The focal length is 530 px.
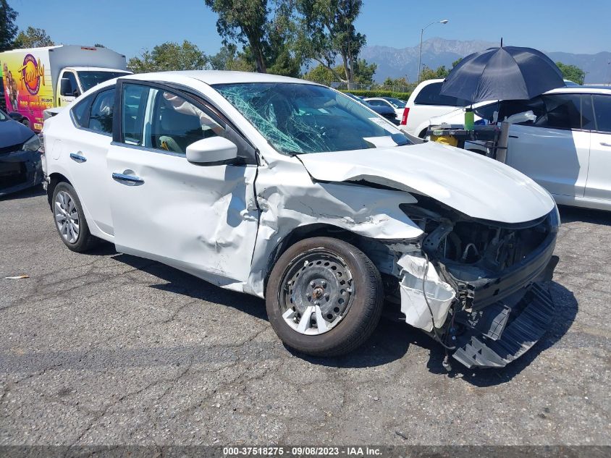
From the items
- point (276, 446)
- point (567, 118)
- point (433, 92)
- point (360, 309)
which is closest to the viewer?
point (276, 446)

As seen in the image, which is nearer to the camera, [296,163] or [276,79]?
[296,163]

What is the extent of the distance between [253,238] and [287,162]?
56cm

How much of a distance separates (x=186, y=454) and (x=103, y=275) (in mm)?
2698

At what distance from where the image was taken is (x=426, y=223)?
3.05 metres

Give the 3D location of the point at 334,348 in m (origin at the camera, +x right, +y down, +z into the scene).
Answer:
(0.17, 0.71, 3.13)

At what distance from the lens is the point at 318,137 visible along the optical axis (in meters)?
3.72

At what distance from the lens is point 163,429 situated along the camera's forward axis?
8.77 feet

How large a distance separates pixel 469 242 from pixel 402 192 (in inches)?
25.6

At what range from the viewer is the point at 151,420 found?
8.99ft

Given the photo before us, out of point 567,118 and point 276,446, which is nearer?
point 276,446

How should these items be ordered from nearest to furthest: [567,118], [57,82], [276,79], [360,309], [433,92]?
[360,309]
[276,79]
[567,118]
[433,92]
[57,82]

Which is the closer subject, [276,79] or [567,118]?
[276,79]

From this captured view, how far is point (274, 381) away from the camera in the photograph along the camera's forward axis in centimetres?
309

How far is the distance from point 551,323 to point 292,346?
1818 millimetres

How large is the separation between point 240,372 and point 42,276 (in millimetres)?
2596

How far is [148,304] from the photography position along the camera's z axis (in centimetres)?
417

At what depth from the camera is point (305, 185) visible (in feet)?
10.6

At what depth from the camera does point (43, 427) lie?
2700 millimetres

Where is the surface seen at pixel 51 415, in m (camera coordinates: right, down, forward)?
(-1.35, 0.99, 2.80)

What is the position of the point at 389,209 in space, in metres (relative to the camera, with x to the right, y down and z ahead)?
(0.49, -0.11, 3.03)

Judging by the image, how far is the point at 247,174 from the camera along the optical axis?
3.47m

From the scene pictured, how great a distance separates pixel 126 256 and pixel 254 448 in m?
3.27
